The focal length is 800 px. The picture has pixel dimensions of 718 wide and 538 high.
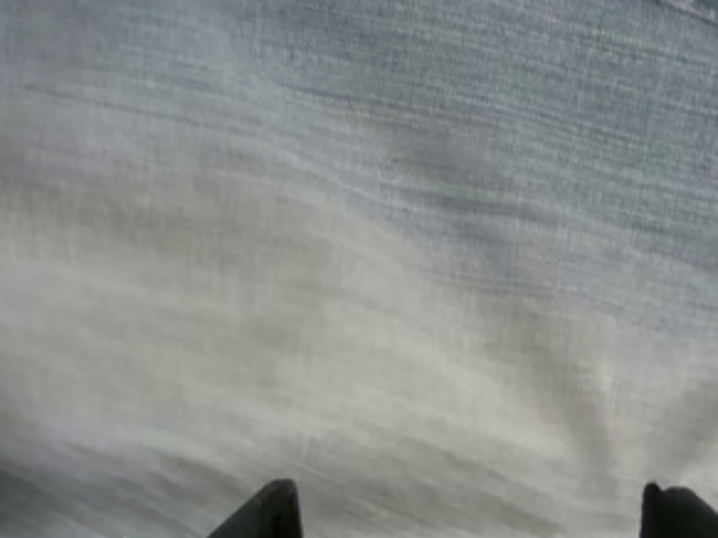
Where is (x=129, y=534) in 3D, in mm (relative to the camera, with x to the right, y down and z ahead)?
(-66, 78, 255)

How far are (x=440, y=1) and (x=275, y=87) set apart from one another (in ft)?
0.140

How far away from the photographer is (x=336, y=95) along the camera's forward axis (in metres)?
0.182

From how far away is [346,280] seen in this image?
20.1 cm

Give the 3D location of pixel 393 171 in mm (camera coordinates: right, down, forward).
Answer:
(9, -23, 186)

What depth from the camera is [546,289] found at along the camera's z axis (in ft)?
0.615

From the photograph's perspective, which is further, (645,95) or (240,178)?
(240,178)

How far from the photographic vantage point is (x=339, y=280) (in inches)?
7.94

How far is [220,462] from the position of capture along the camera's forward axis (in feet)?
0.770

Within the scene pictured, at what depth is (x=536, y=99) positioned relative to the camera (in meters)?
0.172

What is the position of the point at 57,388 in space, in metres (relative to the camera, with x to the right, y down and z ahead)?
(-0.082, 0.033, 0.241)

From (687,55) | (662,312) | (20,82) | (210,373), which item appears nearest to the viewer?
(687,55)

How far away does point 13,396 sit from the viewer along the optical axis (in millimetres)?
247

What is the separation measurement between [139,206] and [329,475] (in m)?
0.087

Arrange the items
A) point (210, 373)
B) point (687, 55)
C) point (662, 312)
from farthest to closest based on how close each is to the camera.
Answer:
point (210, 373)
point (662, 312)
point (687, 55)

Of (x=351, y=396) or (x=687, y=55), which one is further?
(x=351, y=396)

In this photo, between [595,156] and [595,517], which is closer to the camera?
[595,156]

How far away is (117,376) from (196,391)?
0.90 inches

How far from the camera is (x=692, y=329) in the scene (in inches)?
7.08

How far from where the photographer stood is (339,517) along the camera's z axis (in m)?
0.230

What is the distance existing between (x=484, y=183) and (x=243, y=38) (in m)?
0.064

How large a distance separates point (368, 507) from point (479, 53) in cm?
12.7

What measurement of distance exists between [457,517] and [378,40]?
127 millimetres
